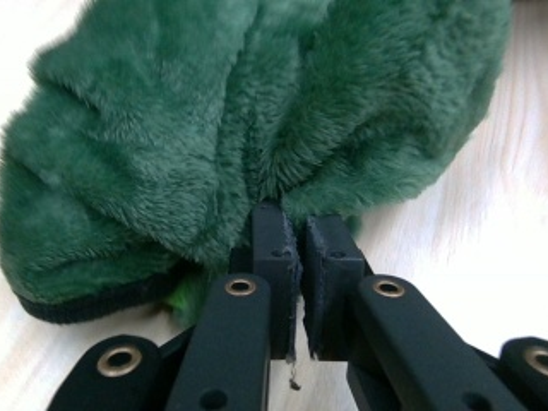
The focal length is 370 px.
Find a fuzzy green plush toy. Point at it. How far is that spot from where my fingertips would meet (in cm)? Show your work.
Where the fingertips would meet: pixel (290, 230), depth: about 11.4 cm
Fuzzy green plush toy: pixel (214, 105), depth: about 9.2 cm
Forward = object depth - fingertip depth = 9.2 - 11.4 = -2.2 cm
Right of the fingertips: about -2.0 cm
Down from the fingertips: about -3.2 cm
Straight-line distance = sqrt(forward^2 + right^2 + down^2) = sqrt((-2.2)^2 + (-2.0)^2 + (-3.2)^2) = 4.4 cm
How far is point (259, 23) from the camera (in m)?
0.094
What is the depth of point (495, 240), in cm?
13.2
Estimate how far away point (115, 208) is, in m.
0.084
